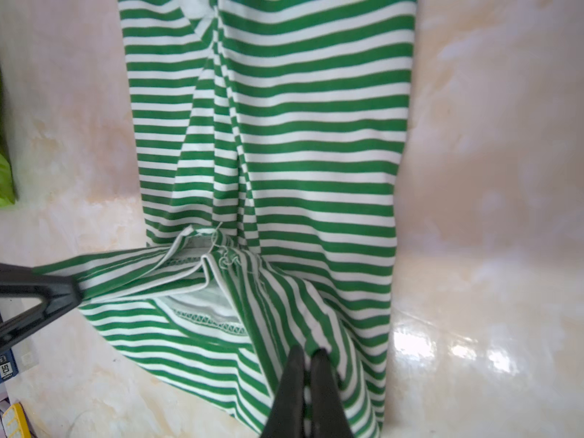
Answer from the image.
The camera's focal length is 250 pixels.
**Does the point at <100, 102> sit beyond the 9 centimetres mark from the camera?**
Yes.

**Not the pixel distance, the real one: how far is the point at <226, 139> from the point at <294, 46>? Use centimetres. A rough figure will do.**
6 centimetres.

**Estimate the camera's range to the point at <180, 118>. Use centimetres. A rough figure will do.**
17 centimetres.

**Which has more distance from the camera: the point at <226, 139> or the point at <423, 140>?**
The point at <226, 139>.

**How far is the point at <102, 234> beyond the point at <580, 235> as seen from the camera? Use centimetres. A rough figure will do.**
16 centimetres.

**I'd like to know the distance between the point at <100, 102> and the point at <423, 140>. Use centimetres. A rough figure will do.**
25 centimetres.

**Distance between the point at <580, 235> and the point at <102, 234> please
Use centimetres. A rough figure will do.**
34 centimetres.

